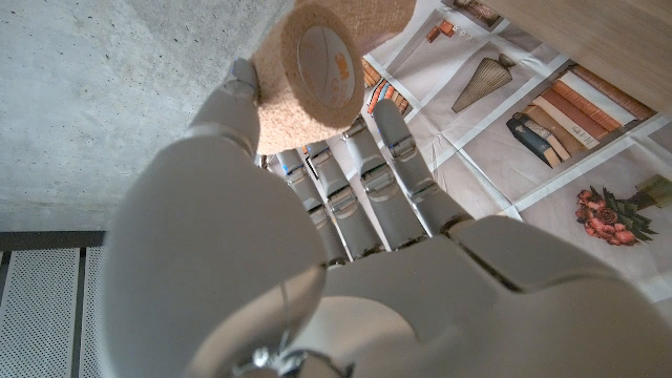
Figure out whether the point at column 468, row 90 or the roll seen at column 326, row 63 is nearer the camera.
The roll seen at column 326, row 63.

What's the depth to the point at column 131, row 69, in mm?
Around 730 mm.

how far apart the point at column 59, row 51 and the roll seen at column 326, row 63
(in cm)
Around 94.8 cm.

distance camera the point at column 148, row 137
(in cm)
Around 91.0 cm.

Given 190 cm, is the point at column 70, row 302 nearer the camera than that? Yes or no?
Yes.

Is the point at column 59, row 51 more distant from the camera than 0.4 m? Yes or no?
Yes.

